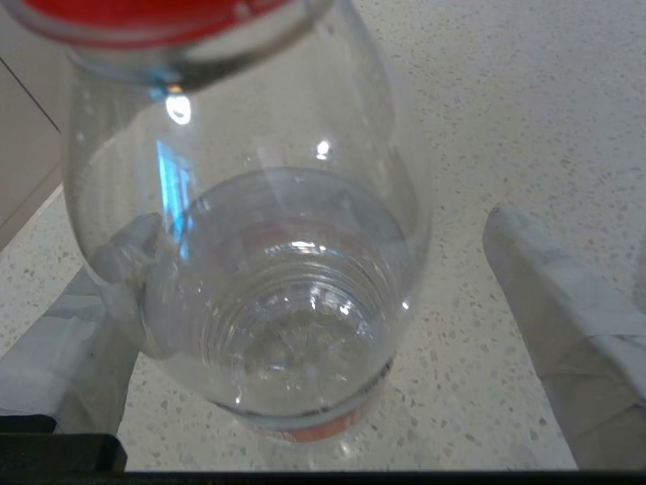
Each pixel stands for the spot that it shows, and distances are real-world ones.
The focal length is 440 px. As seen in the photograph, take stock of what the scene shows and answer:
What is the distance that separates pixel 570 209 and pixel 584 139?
0.179 feet

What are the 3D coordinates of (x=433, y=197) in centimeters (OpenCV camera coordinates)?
(6.3, -2.6, 26.1)

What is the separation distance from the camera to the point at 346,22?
356 millimetres

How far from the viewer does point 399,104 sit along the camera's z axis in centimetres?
30.6

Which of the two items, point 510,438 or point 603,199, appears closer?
point 510,438

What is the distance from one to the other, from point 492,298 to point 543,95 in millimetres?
153

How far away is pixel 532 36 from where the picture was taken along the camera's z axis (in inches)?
12.90

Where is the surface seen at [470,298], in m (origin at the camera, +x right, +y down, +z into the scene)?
(0.074, 0.028, 0.229)

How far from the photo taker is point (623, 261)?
23.5 centimetres

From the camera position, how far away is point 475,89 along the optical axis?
0.999 feet

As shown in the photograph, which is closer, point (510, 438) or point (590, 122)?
point (510, 438)

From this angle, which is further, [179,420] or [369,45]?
[369,45]

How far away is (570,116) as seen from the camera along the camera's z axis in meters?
0.287

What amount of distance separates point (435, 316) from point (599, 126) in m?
0.165

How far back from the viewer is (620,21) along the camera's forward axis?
32.9 centimetres

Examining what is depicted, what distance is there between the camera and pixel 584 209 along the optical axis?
0.827 ft

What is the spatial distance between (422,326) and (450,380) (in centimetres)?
2.8
